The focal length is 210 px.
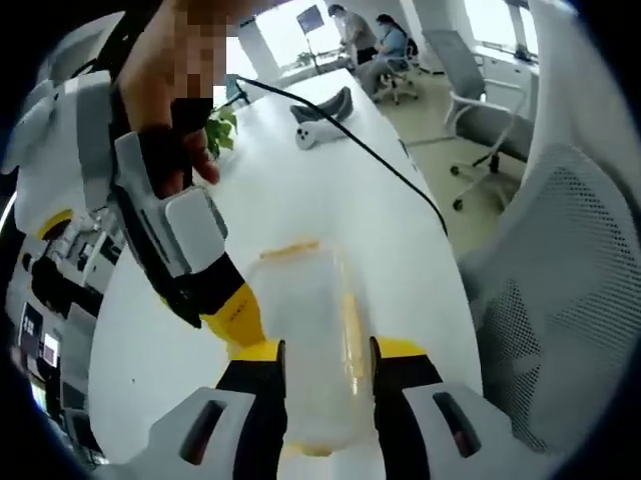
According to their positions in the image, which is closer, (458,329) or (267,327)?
(458,329)

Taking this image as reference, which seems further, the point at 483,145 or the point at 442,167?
the point at 442,167

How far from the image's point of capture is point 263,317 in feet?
0.810

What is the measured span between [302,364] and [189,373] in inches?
7.56

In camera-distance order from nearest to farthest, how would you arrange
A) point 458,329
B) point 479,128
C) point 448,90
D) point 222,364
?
point 458,329 → point 222,364 → point 479,128 → point 448,90

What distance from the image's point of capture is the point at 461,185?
117.8 cm

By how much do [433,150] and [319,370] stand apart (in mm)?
1764

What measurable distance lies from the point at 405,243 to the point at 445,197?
3.836 feet

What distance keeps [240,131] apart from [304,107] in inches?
19.39

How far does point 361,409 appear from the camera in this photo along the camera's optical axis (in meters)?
0.152

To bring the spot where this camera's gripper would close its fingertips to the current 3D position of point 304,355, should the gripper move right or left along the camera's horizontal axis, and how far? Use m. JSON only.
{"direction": "left", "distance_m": 0.020}

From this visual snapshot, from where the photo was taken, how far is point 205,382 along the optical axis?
0.681 ft

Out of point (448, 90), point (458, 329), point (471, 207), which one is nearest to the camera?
point (458, 329)

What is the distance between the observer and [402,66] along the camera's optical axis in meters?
1.748

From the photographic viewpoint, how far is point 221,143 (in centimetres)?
55.2

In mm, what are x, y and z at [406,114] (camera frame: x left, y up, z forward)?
(-881, 1397, 1937)

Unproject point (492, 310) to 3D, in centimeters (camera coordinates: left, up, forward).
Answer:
(-17.0, -7.2, 16.0)

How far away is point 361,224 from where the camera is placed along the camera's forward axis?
28.4 centimetres

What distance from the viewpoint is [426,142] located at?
154.8 cm

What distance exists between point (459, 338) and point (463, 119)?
43.24 inches

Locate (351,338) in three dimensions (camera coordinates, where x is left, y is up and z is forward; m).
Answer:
(-0.025, -0.100, 0.200)

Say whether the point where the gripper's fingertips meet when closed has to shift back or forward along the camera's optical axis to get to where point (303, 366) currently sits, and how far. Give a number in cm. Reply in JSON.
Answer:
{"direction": "forward", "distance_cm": 7.2}

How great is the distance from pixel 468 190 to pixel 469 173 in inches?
7.71

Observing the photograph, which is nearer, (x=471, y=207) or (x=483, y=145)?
(x=483, y=145)

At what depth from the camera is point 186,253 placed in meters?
0.067

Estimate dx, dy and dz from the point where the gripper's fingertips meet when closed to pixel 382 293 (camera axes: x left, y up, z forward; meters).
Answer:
(-0.062, -0.007, 0.095)

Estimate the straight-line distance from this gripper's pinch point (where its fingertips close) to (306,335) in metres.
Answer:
0.109
